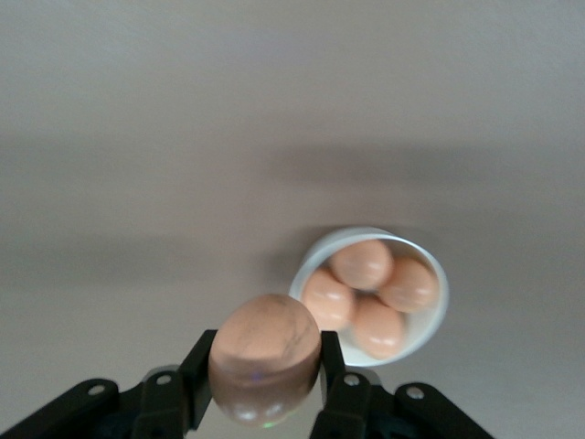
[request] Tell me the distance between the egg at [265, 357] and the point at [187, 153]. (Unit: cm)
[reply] 19.0 cm
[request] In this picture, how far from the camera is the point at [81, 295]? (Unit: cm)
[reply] 30.6 cm
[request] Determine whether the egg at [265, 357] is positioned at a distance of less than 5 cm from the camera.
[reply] no
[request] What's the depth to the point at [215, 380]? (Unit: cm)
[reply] 12.3 cm
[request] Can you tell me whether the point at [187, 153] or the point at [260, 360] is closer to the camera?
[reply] the point at [260, 360]
